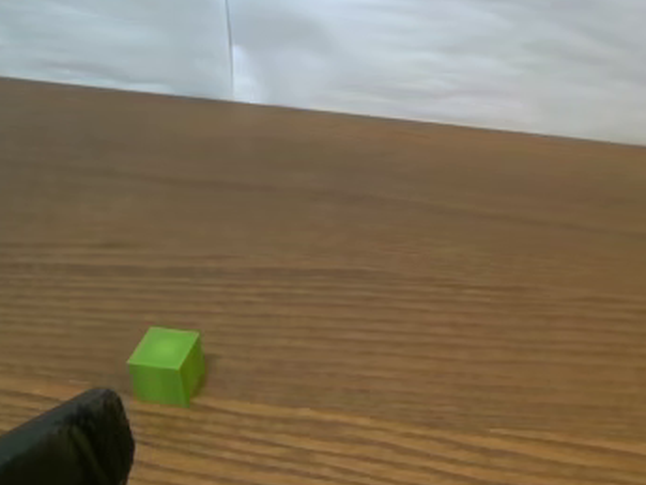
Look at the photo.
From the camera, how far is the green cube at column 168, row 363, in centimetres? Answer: approximately 31.1cm
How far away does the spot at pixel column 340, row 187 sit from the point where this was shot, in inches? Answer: approximately 19.9in
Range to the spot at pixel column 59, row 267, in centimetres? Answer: approximately 42.1cm
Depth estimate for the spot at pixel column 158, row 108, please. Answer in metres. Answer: approximately 0.635m
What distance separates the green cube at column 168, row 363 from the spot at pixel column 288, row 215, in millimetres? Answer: approximately 183mm
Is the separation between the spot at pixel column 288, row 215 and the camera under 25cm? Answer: nope
